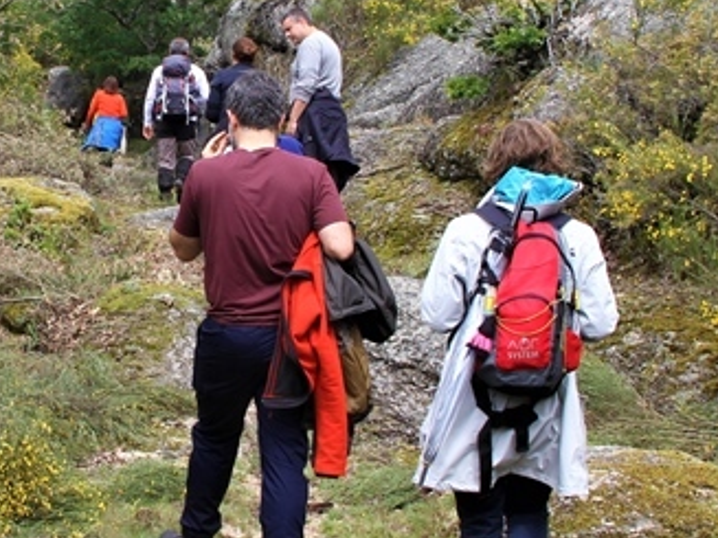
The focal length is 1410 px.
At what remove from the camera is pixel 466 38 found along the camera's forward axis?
15.4 metres

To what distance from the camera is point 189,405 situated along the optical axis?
8.31 meters

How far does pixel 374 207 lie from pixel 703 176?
3487 millimetres

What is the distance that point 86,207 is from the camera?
12.2 m

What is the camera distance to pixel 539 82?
1218 centimetres

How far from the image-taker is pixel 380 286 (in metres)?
5.04

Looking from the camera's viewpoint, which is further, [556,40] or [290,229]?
[556,40]

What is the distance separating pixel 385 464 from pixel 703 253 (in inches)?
109

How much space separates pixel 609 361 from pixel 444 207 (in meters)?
3.12

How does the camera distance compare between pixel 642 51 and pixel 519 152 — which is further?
pixel 642 51

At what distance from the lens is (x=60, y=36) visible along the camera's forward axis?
2508cm

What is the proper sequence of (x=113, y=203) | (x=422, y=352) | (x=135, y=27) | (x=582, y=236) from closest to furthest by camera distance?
(x=582, y=236) → (x=422, y=352) → (x=113, y=203) → (x=135, y=27)

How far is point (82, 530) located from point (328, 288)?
180 cm

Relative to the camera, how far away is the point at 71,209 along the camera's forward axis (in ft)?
38.4

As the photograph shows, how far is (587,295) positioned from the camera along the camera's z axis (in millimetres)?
4710

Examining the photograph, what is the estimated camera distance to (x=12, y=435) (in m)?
6.28

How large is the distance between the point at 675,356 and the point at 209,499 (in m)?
4.02

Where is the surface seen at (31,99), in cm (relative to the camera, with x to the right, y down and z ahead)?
(-427, -221, 1806)

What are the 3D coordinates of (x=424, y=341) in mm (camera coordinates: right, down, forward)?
(377, 428, 8662)

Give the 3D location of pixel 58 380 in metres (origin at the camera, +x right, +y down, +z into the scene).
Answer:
(-1.65, 0.62, 7.68)

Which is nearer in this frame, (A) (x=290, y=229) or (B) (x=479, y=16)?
(A) (x=290, y=229)

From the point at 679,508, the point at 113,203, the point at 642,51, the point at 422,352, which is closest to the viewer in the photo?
the point at 679,508

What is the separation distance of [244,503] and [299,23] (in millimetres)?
3340
